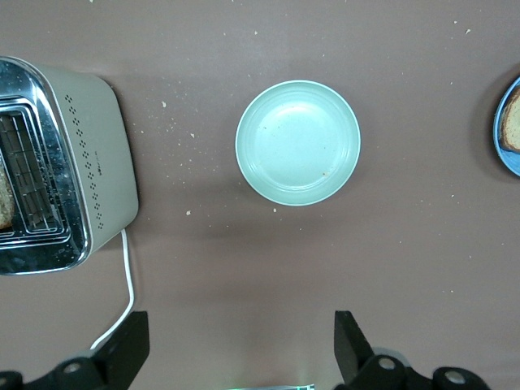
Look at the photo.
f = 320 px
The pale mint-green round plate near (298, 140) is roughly 0.198 m across.
